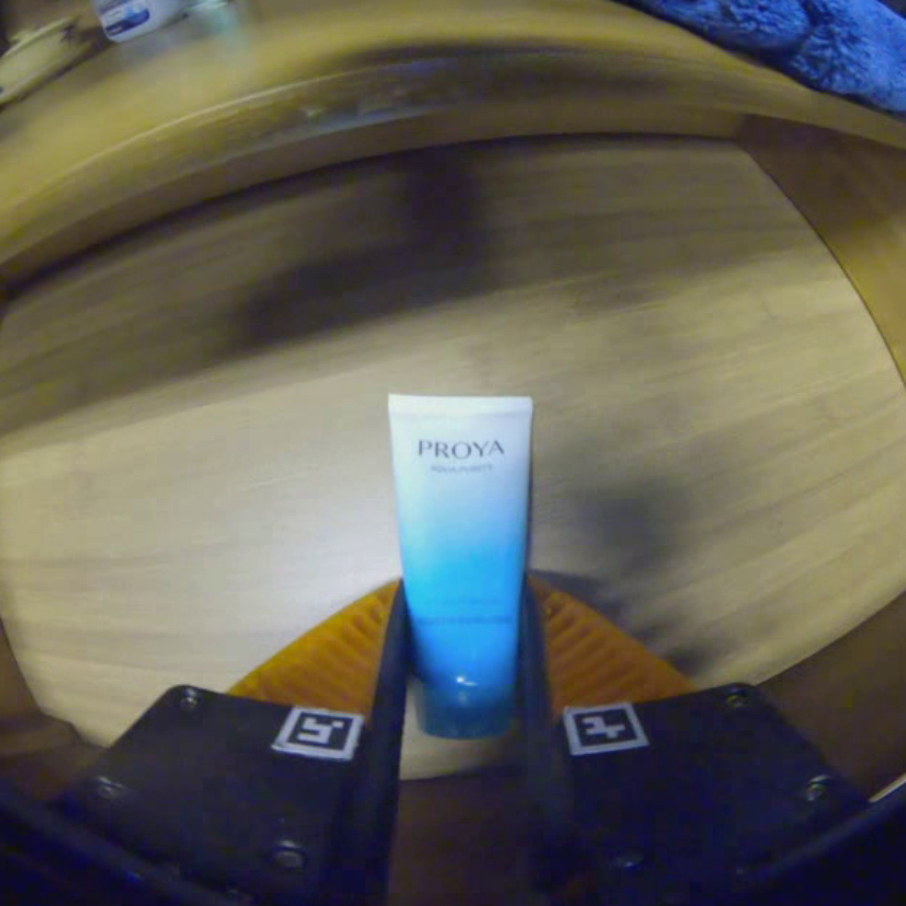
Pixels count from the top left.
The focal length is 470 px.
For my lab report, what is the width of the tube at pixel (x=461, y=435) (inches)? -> 1.3in, roughly.
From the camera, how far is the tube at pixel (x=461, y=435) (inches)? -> Maybe 4.7in.
